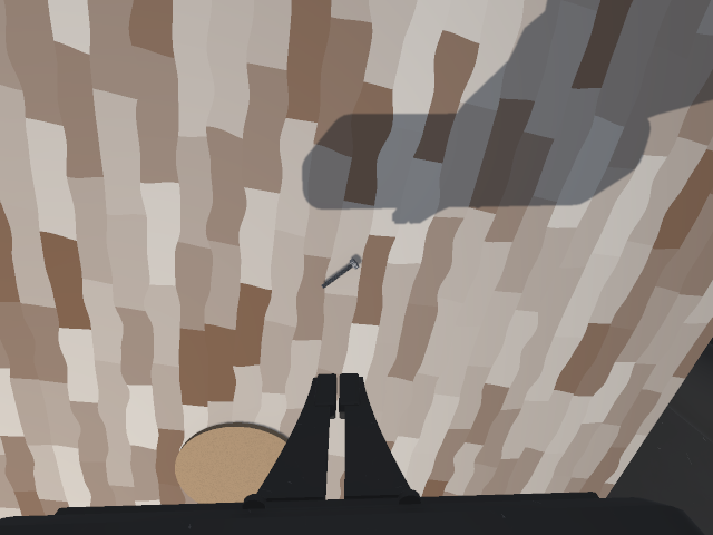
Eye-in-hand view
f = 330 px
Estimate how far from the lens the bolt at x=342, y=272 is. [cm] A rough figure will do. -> 21
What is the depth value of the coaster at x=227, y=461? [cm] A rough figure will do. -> 27
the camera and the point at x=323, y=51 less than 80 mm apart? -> no
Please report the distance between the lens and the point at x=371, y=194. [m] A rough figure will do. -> 0.20
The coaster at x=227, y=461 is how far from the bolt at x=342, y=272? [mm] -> 192
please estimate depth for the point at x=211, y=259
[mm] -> 206
